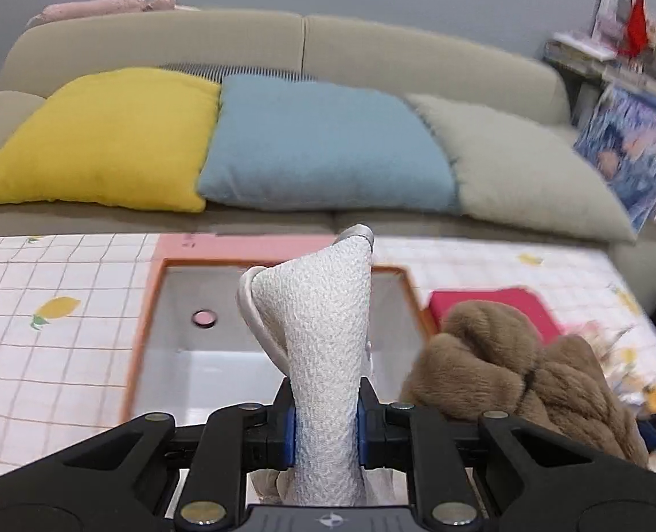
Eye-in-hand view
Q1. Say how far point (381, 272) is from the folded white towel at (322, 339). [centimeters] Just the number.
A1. 25.4

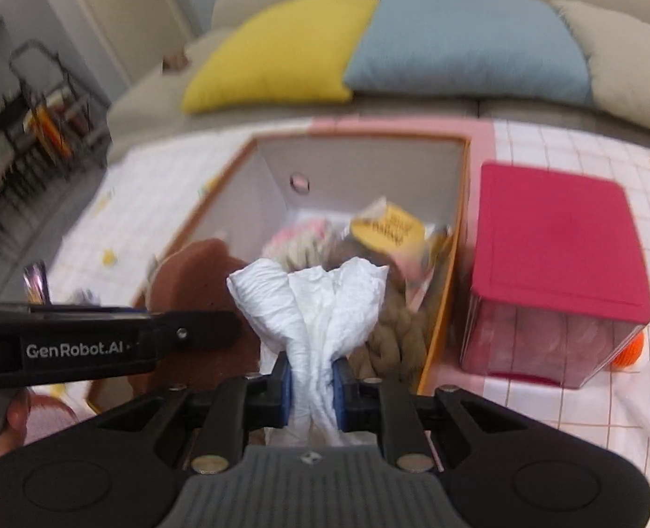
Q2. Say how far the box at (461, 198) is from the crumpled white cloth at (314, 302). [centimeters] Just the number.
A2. 13.3

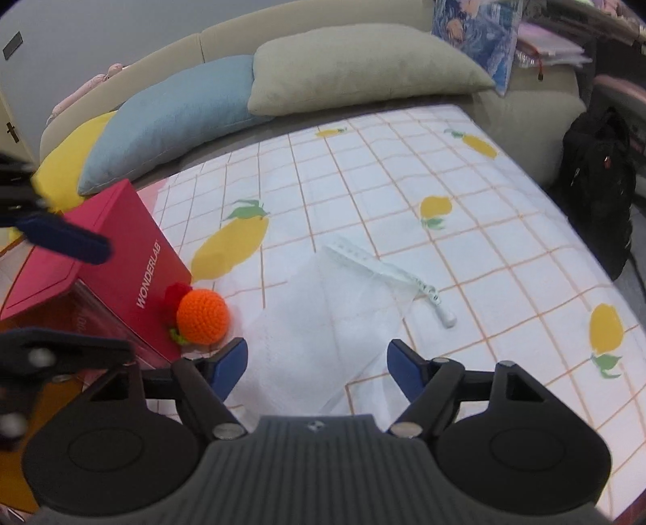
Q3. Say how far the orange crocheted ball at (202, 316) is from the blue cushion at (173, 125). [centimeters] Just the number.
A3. 42.8

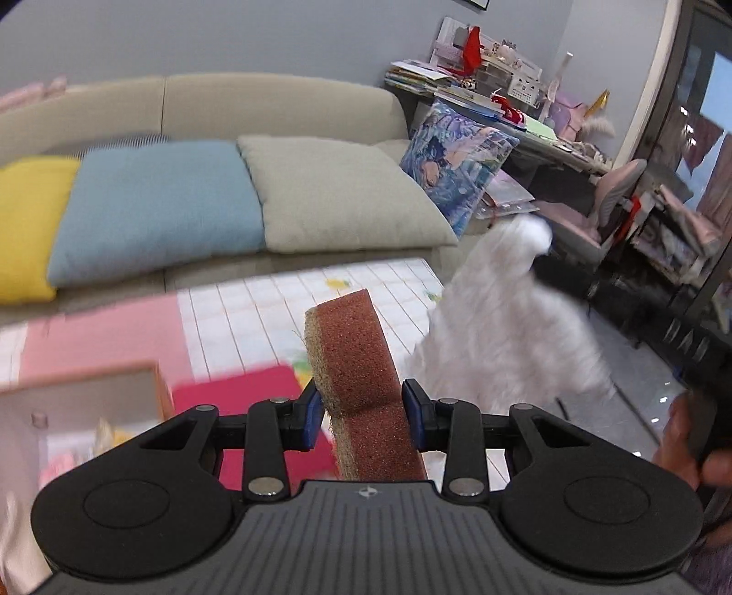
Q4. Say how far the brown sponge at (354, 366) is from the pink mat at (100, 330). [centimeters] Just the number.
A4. 47.7

